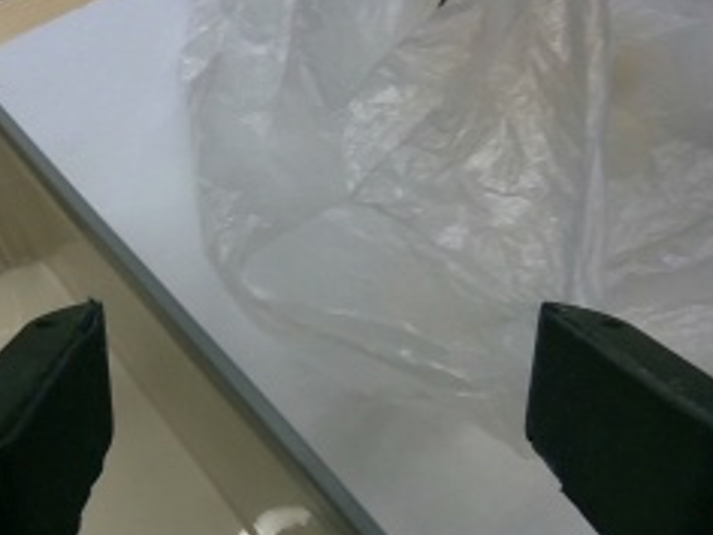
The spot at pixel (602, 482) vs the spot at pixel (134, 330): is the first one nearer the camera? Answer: Yes.
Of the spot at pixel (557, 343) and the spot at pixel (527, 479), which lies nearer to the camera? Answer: spot at pixel (557, 343)
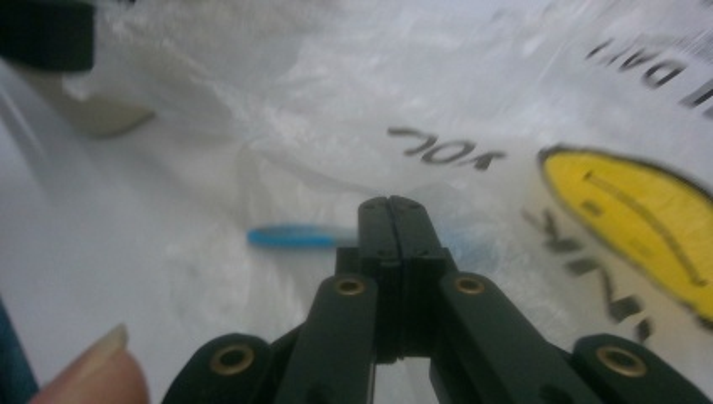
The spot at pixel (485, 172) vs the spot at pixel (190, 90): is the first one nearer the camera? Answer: Yes.
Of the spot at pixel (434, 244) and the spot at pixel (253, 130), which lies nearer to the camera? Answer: spot at pixel (434, 244)
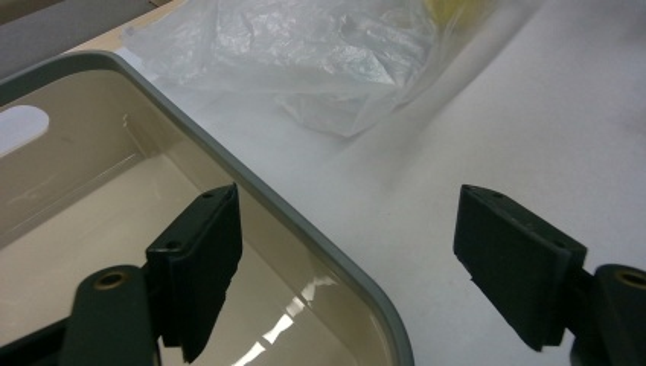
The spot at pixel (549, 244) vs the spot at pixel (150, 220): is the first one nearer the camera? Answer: Yes.
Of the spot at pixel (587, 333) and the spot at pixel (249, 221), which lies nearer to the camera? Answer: spot at pixel (587, 333)
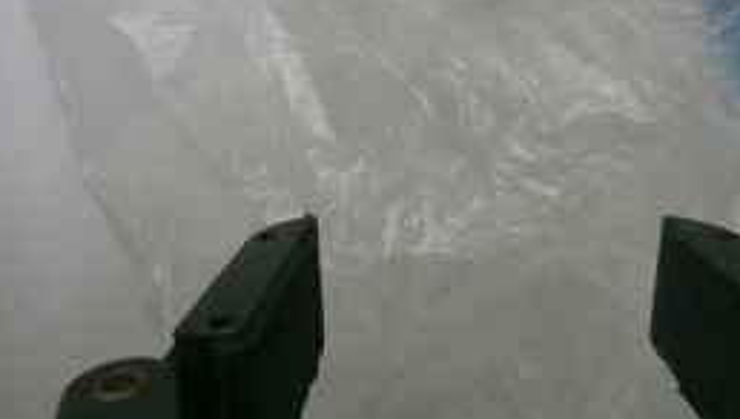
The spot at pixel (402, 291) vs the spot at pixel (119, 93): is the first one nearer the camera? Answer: Yes.
